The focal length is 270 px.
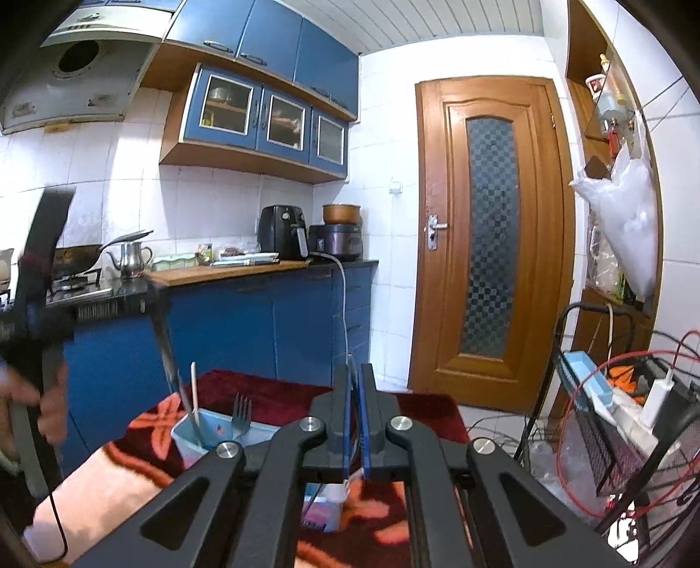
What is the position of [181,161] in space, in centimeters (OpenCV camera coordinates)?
(-79.2, -66.4, 93.9)

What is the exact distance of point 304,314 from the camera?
118.4 cm

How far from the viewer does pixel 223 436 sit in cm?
27.5

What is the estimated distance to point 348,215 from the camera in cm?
145.5

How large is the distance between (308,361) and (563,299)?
131.0cm

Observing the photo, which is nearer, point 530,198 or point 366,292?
point 530,198

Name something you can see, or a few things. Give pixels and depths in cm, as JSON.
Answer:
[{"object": "holder", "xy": [219, 432], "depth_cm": 27.5}, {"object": "white spoon", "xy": [194, 393], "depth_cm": 27.9}, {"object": "fork", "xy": [241, 413], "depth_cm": 26.0}]

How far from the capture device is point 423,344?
4.723 feet

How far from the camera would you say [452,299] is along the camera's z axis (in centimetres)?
131.9

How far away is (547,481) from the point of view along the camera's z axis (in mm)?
261

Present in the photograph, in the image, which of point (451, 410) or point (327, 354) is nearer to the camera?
point (451, 410)

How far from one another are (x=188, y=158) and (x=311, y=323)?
0.989 metres

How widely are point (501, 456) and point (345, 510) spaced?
297 millimetres

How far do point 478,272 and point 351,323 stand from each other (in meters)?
0.750

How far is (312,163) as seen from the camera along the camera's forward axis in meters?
1.323

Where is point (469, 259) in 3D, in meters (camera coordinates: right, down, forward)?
(0.596, -0.220, 1.245)

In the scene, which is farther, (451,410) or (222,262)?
(222,262)

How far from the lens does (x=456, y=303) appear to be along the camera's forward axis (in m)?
1.315
